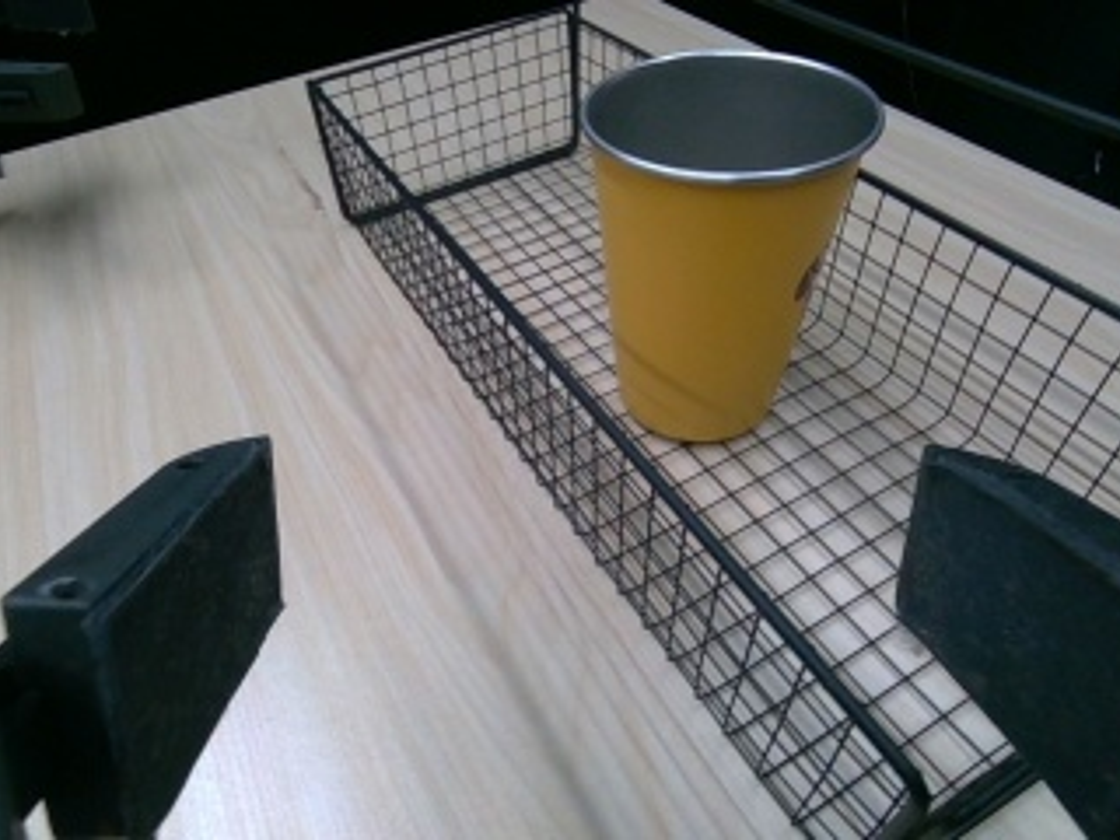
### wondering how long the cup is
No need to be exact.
12 centimetres

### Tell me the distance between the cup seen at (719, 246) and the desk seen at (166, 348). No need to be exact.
26 centimetres

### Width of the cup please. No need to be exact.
7 centimetres

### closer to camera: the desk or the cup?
the cup

